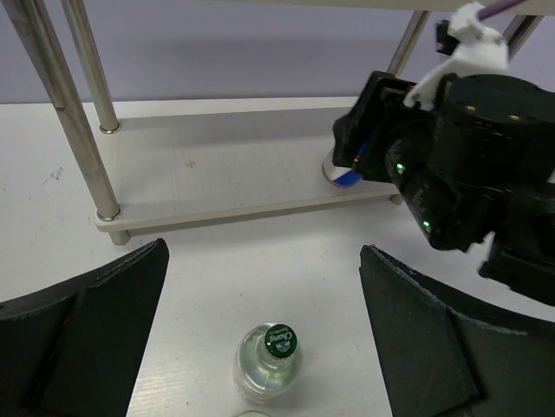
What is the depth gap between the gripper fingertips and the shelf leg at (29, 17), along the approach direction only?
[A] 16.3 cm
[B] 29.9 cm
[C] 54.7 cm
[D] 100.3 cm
[A]
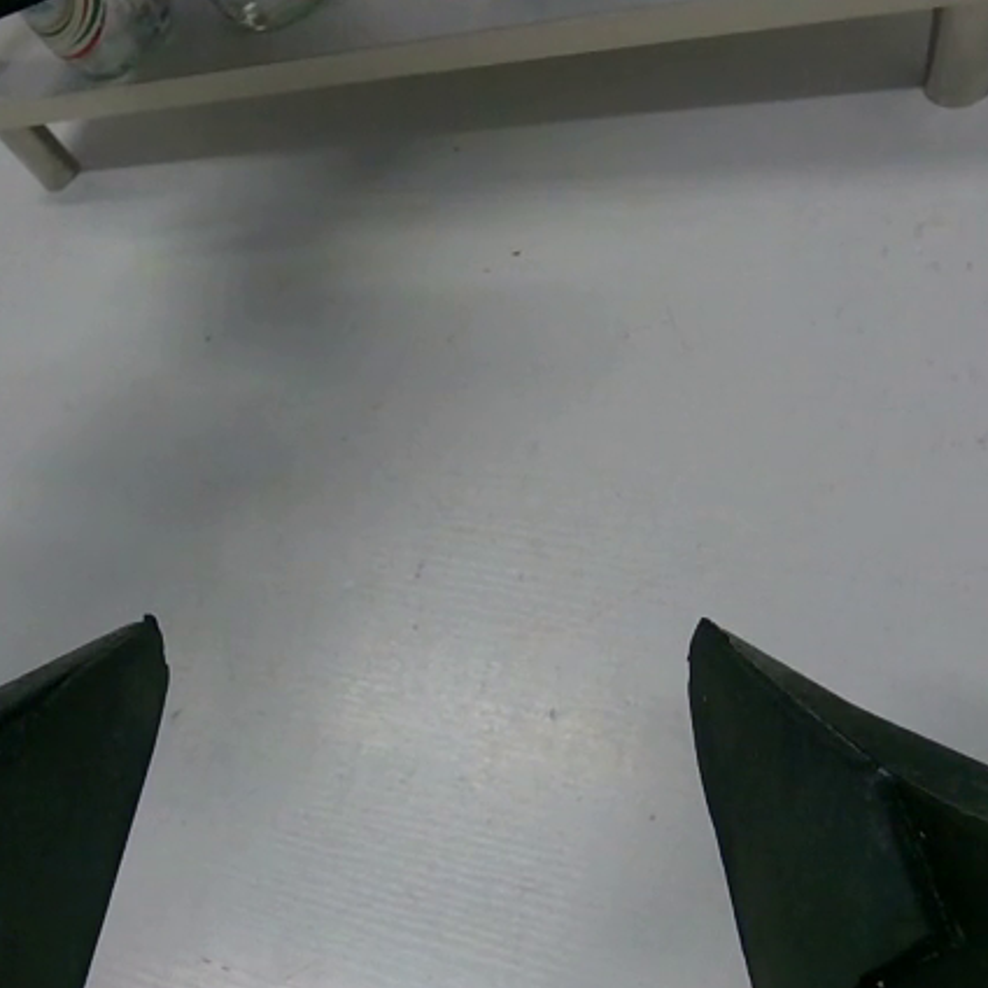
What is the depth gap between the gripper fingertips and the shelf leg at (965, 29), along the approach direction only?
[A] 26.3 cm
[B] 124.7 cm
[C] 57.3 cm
[A]
